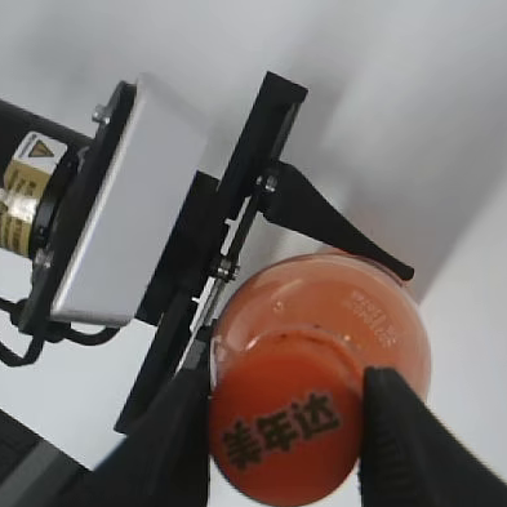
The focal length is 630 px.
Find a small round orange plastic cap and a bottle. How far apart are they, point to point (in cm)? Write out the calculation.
Small round orange plastic cap: pixel (287, 416), depth ≈ 11.4 cm
Bottle: pixel (307, 448), depth ≈ 11.4 cm
Offset across the image ≈ 0.7 cm
Depth offset = 11.4 - 11.4 = 0.0 cm
Distance = √(offset across the image² + depth offset²) = √(0.7² + 0.0²) = 0.7 cm
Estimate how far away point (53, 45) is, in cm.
37.1
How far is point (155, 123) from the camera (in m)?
0.18
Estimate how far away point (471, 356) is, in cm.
34.3
